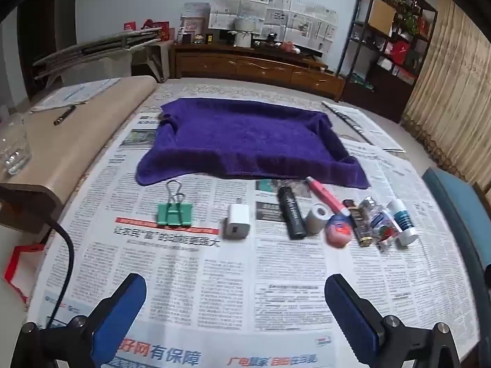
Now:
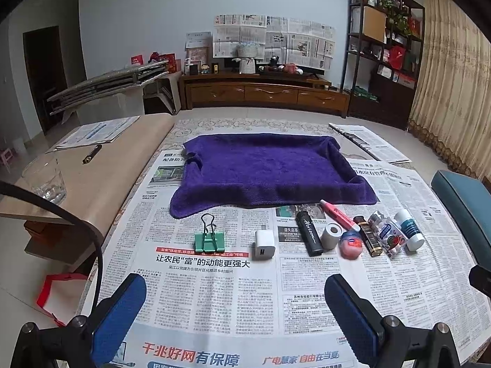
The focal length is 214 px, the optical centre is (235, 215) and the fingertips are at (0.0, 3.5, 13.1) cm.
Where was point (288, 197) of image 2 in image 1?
[270, 169]
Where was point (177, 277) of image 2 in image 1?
[135, 253]
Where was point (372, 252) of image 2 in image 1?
[361, 241]
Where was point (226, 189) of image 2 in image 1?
[201, 155]
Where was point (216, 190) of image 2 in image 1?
[189, 155]
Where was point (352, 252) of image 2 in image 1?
[339, 240]
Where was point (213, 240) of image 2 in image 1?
[178, 211]
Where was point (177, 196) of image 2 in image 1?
[145, 160]
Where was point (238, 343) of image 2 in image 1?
[199, 337]
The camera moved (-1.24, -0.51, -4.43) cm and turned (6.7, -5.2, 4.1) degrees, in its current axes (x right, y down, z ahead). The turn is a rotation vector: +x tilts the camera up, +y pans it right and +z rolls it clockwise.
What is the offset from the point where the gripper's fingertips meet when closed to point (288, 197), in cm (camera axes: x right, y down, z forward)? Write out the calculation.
Match in image 1: (270, 169)
Lens distortion: small
Corrected for the turn = (270, 169) rotated by (-6.7, 5.2, -4.1) degrees = (287, 191)
Disparity in y = 191 - 197 = -6 px, too small to triangulate
Depth by eye: about 35.5 cm
Right of the camera: about 8.9 cm
Down from the camera: about -3.1 cm
From the fingertips = (right, down, depth) - fingertips = (8.9, -3.1, 35.5) - (0.0, 3.5, 13.1) = (8.9, -6.6, 22.4) cm
Is that point where the fingertips would close? no
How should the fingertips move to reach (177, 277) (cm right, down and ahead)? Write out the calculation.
Match in image 1: (135, 253)
Lens distortion: too large to triangulate
Depth by eye: about 26.6 cm
Right of the camera: about -7.7 cm
Down from the camera: about 8.2 cm
From the fingertips = (right, down, depth) - fingertips = (-7.7, 8.2, 26.6) - (0.0, 3.5, 13.1) = (-7.7, 4.7, 13.5) cm
Is that point where the fingertips would close? no
